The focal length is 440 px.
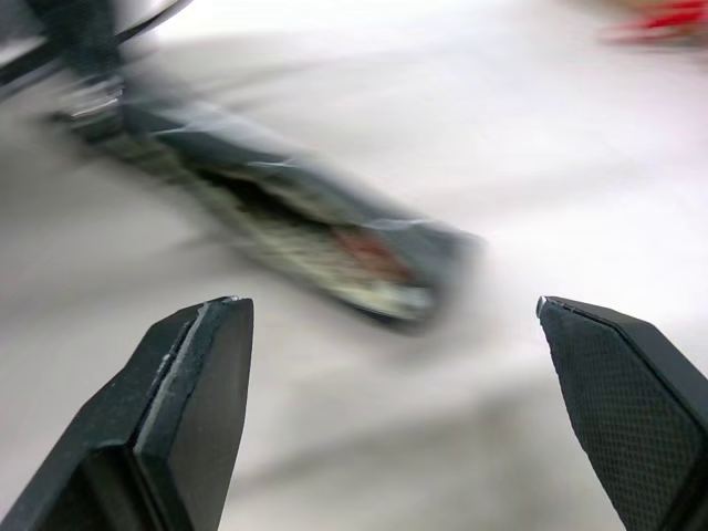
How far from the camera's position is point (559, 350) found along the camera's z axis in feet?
0.32

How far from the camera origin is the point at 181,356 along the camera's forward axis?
0.07 m

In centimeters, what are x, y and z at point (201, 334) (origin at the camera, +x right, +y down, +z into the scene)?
(-2.4, 1.2, 7.2)

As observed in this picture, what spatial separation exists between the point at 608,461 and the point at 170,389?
0.245 ft

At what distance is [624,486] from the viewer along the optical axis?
0.07 m

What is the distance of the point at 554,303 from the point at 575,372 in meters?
0.02

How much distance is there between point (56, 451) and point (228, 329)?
3.1cm

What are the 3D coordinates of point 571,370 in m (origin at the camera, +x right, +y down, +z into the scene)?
(0.046, 0.022, 0.090)

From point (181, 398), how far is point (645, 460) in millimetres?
70

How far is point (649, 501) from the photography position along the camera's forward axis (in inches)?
2.58

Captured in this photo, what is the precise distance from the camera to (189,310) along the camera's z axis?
0.265 ft

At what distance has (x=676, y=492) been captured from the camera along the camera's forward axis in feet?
0.20

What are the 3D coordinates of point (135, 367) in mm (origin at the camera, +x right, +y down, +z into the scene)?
(-32, 15, 65)

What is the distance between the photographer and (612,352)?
0.07m

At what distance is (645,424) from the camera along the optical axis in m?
0.07

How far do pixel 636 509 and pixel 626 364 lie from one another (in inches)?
0.90

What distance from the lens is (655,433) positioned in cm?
6.4
